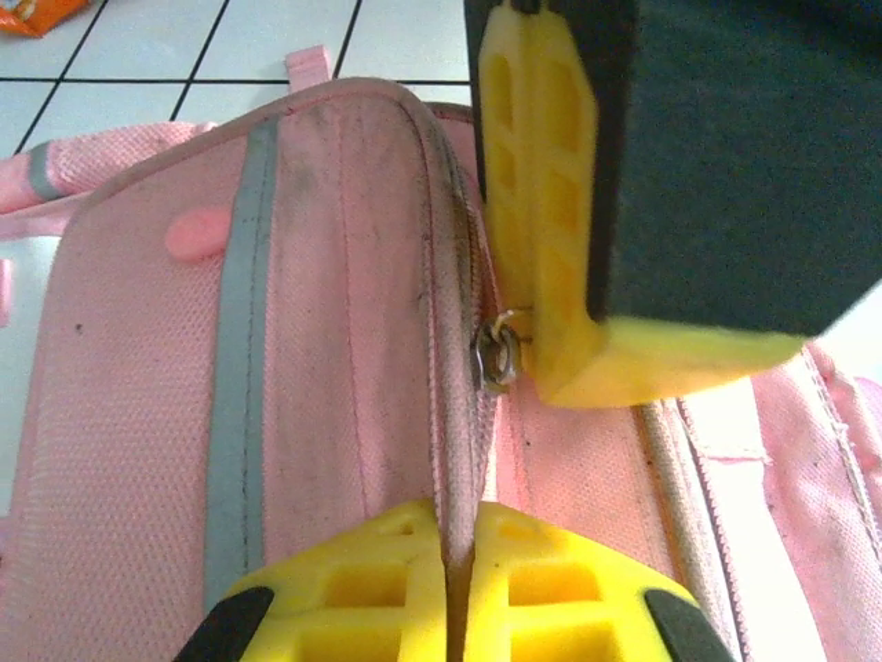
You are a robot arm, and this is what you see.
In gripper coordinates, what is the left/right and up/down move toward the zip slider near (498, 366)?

Move 0.9 cm right and 2.5 cm up.

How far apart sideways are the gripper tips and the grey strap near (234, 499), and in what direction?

Probably 4.2 cm left.

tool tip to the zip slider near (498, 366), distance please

3.0 cm away.

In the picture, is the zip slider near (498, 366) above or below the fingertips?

In the picture, the zip slider near (498, 366) is above the fingertips.

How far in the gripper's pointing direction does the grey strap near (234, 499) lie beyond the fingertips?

1.4 cm.

